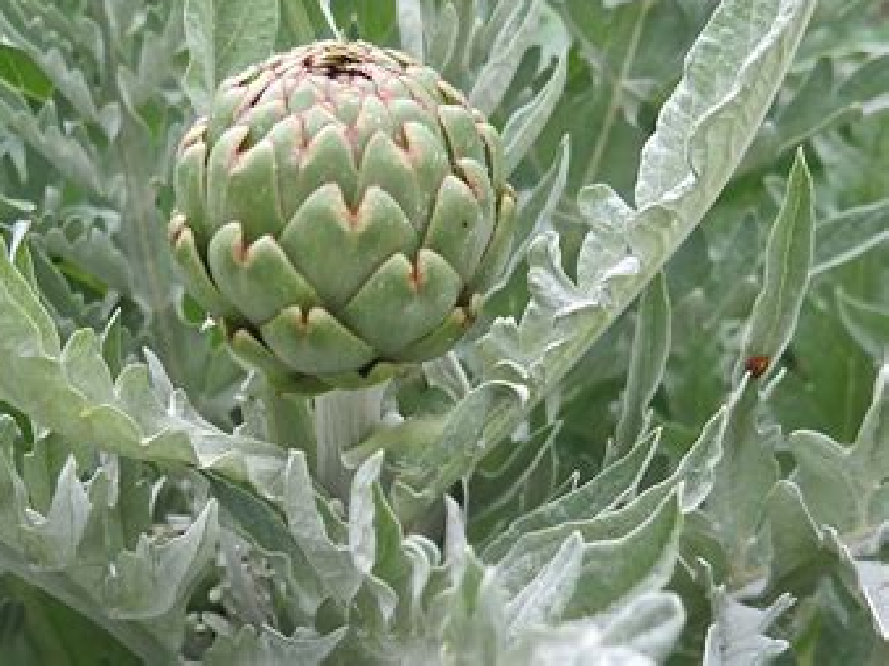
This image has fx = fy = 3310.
measured depth of the artichoke (cm)	91.0
lens-to-artichoke stem at (344,431) distance (cm)	101.8
breadth of the artichoke (cm)	9.9
the artichoke stem at (344,431) to the artichoke at (339,213) straight line (cm)	12.6
